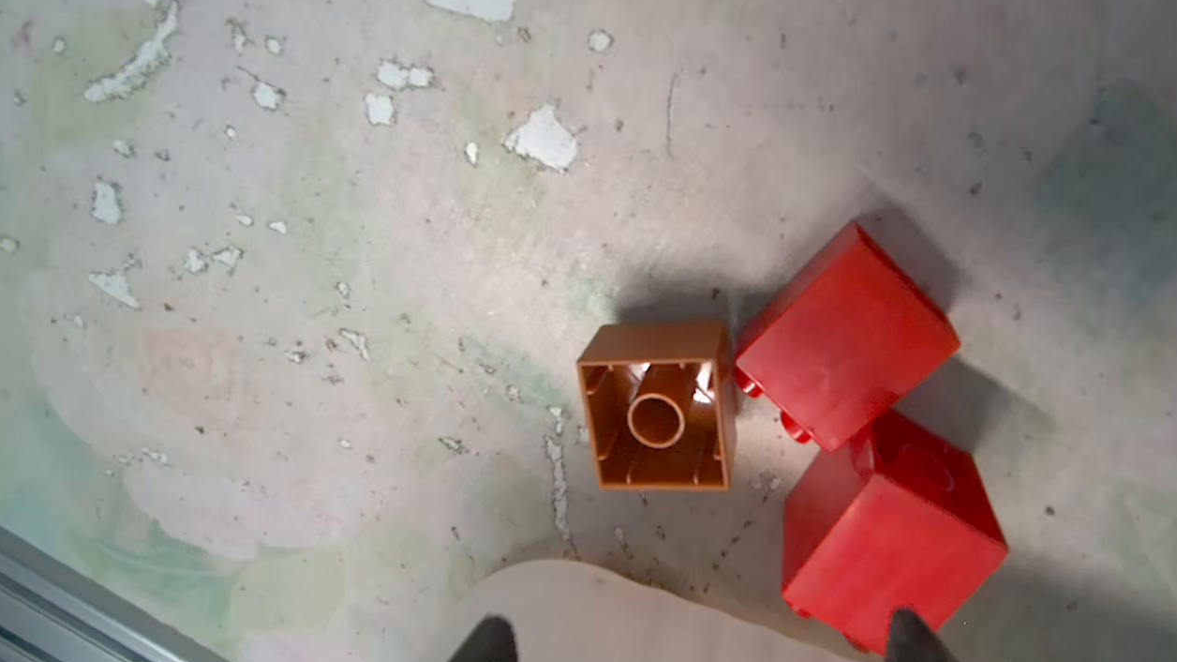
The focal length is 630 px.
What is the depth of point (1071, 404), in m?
0.150
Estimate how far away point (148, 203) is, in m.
0.176
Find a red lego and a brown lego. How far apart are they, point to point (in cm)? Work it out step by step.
Red lego: pixel (895, 538), depth ≈ 13.4 cm
Brown lego: pixel (658, 386), depth ≈ 14.1 cm
Gap across the image ≈ 5.8 cm
Depth gap = 14.1 − 13.4 = 0.7 cm
Straight-line distance = √(gap across the image² + depth gap²) = √(5.8² + 0.7²) = 5.8 cm
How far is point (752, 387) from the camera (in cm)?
15.9
